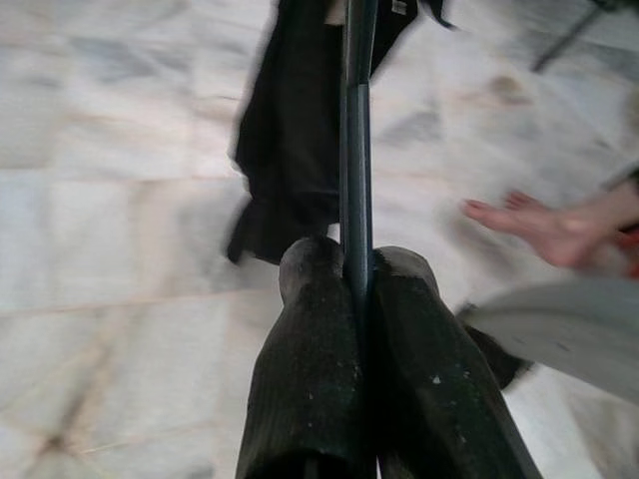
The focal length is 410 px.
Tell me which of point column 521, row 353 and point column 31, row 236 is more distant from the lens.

point column 31, row 236

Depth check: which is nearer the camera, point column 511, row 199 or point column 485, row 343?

point column 485, row 343

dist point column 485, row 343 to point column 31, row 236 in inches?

31.7 inches

